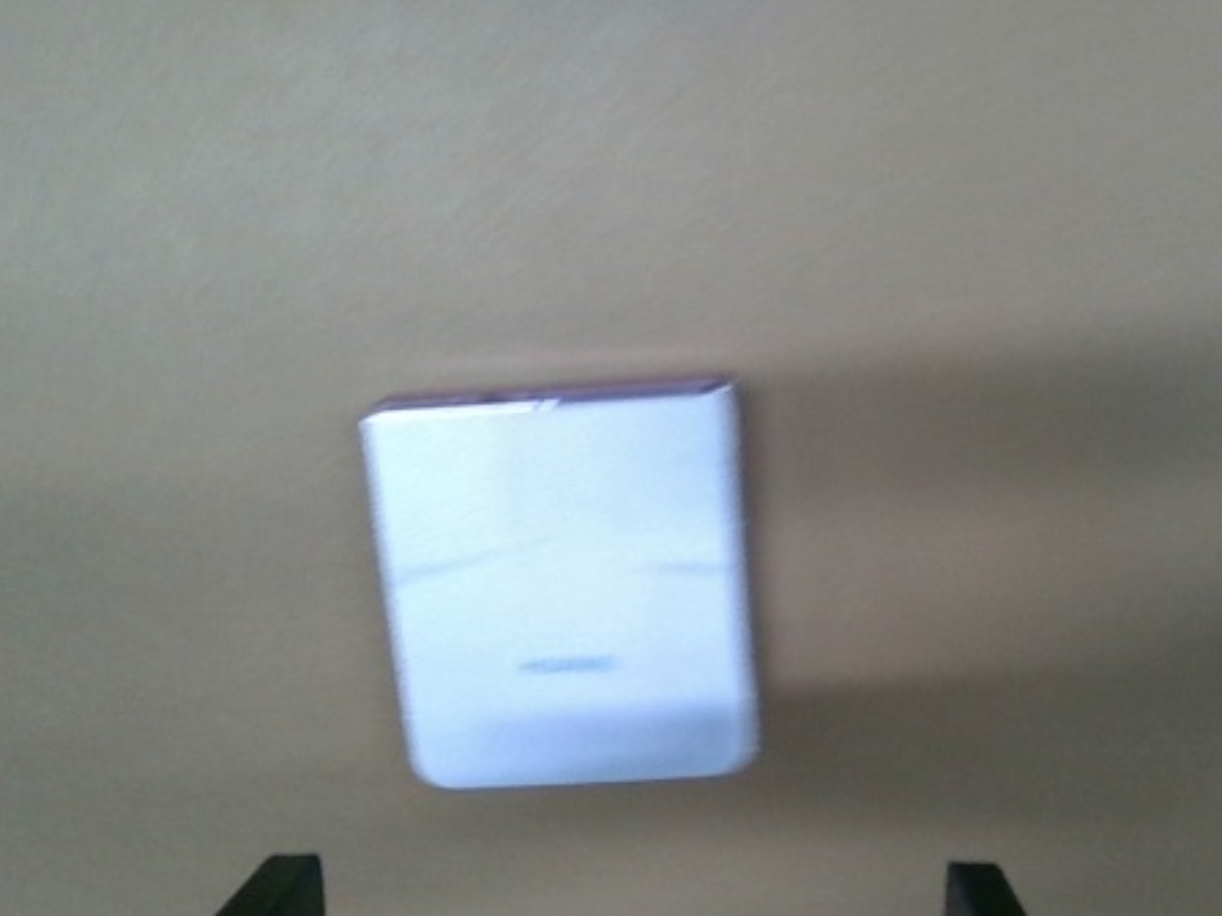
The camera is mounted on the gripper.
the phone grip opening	7.4 cm.
